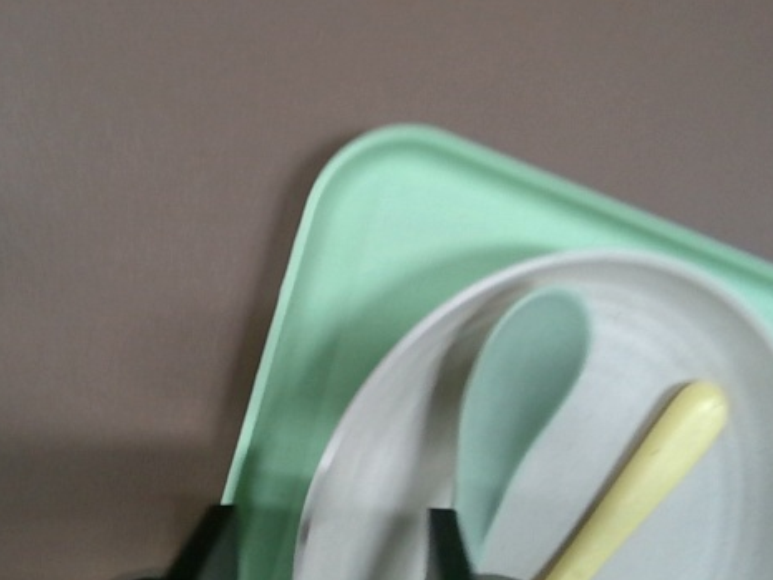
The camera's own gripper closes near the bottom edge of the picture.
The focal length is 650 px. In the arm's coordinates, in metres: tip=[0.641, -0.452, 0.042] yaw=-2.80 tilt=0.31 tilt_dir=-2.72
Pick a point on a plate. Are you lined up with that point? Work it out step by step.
Plate: pixel (719, 565)
Going straight down, the gripper lands at: (315, 538)
Error right in the image ≈ 0.145 m
Error up in the image ≈ -0.030 m
Image right, in the arm's axes = (cos(yaw), sin(yaw)) = (cos(-2.80), sin(-2.80)) = (-0.942, -0.335)
Image up, in the arm's axes = (-sin(yaw), cos(yaw)) = (0.335, -0.942)
Move = error right × image right + error up × image up = 0.145 × (-0.942, -0.335) + (-0.030) × (0.335, -0.942) = (-0.147, -0.020) m
Target = tip + move = (0.641, -0.452) + (-0.147, -0.020) = (0.494, -0.472) m
Distance to move = √((-0.147)² + (-0.020)²) = 0.148 m
Lined up (within 0.02 m)? 0.148 ≥ 0.02, so no
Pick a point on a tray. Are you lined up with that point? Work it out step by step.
Tray: pixel (417, 212)
Going straight down, the gripper lands at: (315, 538)
Error right in the image ≈ 0.039 m
Error up in the image ≈ 0.094 m
Image right, in the arm's axes = (cos(yaw), sin(yaw)) = (cos(-2.80), sin(-2.80)) = (-0.942, -0.335)
Image up, in the arm's axes = (-sin(yaw), cos(yaw)) = (0.335, -0.942)
Move = error right × image right + error up × image up = 0.039 × (-0.942, -0.335) + 0.094 × (0.335, -0.942) = (-0.005, -0.102) m
Target = tip + move = (0.641, -0.452) + (-0.005, -0.102) = (0.636, -0.554) m
Distance to move = √((-0.005)² + (-0.102)²) = 0.102 m
Lined up (within 0.02 m)? 0.102 ≥ 0.02, so no
